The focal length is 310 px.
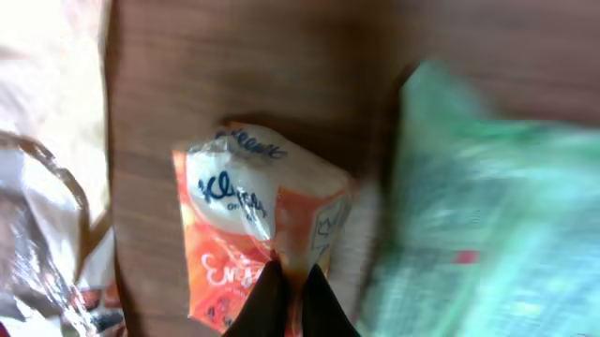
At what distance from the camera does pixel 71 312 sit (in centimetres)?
13.8

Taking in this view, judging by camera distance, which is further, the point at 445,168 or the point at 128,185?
the point at 128,185

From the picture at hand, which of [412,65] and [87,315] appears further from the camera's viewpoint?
[87,315]

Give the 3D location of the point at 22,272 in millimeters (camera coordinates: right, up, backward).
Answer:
(-116, -44, -127)

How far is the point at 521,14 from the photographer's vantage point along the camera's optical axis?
0.255 ft

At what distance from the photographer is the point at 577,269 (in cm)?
7.4

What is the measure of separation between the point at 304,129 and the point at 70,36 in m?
0.078

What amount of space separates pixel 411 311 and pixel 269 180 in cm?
6.4

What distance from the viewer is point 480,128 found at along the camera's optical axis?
0.070 meters

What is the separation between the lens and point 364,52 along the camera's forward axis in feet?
0.294

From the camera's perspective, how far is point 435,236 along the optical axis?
0.082 meters

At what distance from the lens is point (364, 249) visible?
117 millimetres

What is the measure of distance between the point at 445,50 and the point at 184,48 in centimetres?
8.1

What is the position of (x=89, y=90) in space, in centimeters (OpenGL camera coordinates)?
(-7.2, 2.7, -10.4)

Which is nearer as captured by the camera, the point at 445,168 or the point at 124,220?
the point at 445,168

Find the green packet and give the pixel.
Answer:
(487, 188)

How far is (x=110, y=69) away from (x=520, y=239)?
0.457 feet

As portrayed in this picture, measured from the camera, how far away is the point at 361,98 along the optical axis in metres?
0.095

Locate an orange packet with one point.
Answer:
(239, 220)
